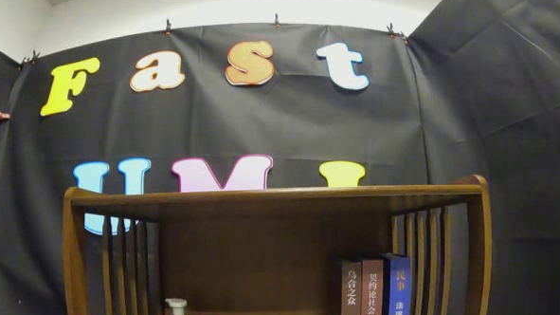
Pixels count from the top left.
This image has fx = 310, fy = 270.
Is pixel (392, 122) or is pixel (327, 12) the farther one from the camera?

Pixel (327, 12).

Is pixel (105, 90) or is pixel (9, 260) the farther one from the camera?

Pixel (105, 90).

Let me know the depth of pixel (77, 80).

Looks like 1.23 m.

what is distance of pixel (120, 143) to the camera

I'd say 1.13 m.

Say the depth of pixel (178, 145).

Depth: 1.15 m.

how far apart pixel (120, 143) and pixel (327, 12)

Around 1.43 m.

Distance from pixel (178, 145) to pixel (77, 80)?

Estimated: 0.70 m.

